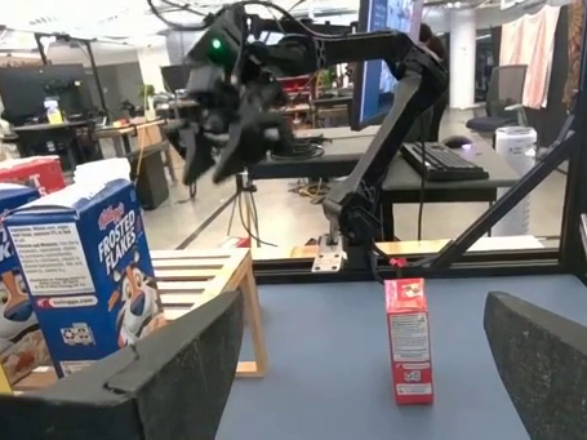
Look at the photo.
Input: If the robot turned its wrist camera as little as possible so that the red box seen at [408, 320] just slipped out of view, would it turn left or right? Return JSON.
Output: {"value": "left"}
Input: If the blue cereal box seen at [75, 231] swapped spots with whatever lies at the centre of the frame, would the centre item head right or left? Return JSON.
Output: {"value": "left"}
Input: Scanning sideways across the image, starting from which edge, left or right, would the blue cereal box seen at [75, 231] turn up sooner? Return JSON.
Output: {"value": "left"}
